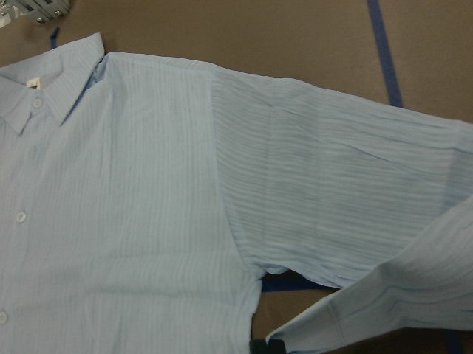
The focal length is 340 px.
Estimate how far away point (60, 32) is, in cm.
47.0
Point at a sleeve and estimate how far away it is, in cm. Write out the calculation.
Pixel: (334, 177)
Endpoints: (316, 282), (349, 95)
Size in pixels = sqrt((349 - 316)^2 + (282 - 95)^2) = 190 px
Real size: about 16.4 cm
Distance = focal length * real size / size in pixels = 340 * 16.4 / 190 = 29.3 cm
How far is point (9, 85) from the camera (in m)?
0.468
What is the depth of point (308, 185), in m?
0.296
